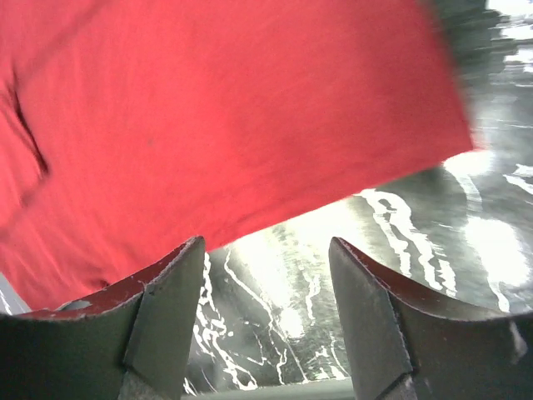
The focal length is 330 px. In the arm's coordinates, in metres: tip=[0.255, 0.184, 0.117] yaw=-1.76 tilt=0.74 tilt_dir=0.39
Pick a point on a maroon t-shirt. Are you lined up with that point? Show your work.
Maroon t-shirt: at (161, 122)
Going straight down, the gripper lands at: (332, 193)
Offset right in the picture: about -0.154 m
Offset up in the picture: about 0.051 m
Picture right, in the arm's axes = (cos(yaw), sin(yaw)) = (cos(-1.76), sin(-1.76)) = (-0.188, -0.982)
Picture up, in the arm's axes = (-sin(yaw), cos(yaw)) = (0.982, -0.188)
Move = offset right * picture right + offset up * picture up = -0.154 * (-0.188, -0.982) + 0.051 * (0.982, -0.188) = (0.079, 0.142) m
New position = tip + move = (0.255, 0.184) + (0.079, 0.142) = (0.334, 0.326) m
Length of the move = sqrt(0.079^2 + 0.142^2) = 0.162 m
Lined up (within 0.02 m)? 0.162 >= 0.02, so no
